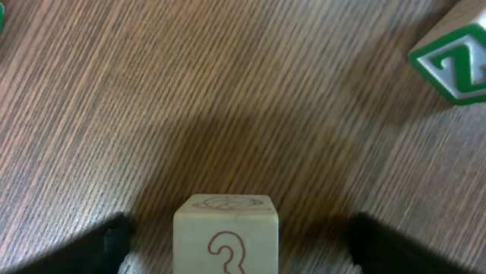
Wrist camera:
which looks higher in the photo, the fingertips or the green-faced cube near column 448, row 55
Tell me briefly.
In the photo, the green-faced cube near column 448, row 55 appears higher than the fingertips.
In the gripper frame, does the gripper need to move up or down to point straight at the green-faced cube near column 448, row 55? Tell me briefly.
Shift up.
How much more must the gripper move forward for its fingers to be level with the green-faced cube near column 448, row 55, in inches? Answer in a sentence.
The approach depth from the fingertips to the green-faced cube near column 448, row 55 is about 0.8 inches.
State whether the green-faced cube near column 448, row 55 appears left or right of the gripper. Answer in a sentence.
With the gripper as reference, the green-faced cube near column 448, row 55 sits to the right.
